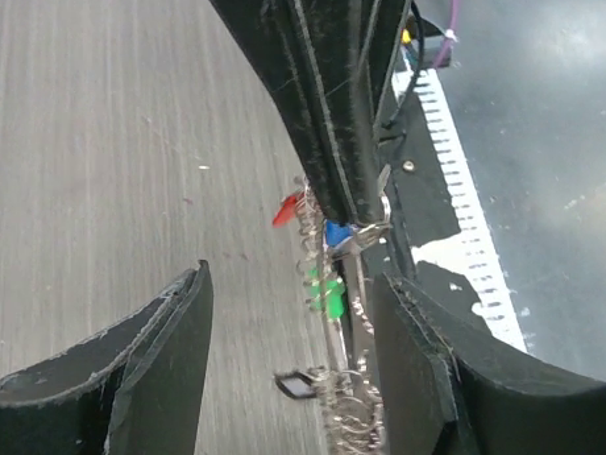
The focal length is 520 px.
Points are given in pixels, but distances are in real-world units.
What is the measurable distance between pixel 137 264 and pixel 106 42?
0.242m

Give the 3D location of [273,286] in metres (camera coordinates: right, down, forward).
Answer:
(-0.024, 0.048, 0.422)

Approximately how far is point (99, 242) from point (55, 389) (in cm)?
39.7

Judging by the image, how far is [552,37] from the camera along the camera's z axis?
1.668 ft

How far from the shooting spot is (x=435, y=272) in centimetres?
42.3

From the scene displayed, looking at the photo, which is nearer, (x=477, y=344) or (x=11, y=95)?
(x=477, y=344)

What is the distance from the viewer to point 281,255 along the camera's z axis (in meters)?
0.433

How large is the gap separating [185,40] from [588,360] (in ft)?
1.519

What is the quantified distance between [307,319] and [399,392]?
0.304 m

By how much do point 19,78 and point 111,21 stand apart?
107mm

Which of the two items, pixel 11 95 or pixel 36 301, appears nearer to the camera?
pixel 36 301

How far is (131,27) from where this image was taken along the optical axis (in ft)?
1.726

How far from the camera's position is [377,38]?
6.10 inches

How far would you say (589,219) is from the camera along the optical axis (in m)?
0.437

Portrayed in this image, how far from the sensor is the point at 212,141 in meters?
0.474

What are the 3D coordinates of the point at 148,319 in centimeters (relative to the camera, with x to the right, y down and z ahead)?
(-3.1, 1.8, 10.2)

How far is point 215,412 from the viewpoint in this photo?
0.388 meters

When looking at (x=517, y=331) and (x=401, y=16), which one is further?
(x=517, y=331)

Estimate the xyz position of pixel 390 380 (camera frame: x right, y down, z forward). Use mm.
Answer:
(21, 36, 122)

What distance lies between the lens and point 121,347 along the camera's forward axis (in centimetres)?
8.8

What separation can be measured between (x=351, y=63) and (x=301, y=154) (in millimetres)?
28

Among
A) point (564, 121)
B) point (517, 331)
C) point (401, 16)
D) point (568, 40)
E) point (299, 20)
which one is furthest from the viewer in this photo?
point (568, 40)

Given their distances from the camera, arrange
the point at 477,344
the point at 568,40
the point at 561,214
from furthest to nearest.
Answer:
1. the point at 568,40
2. the point at 561,214
3. the point at 477,344
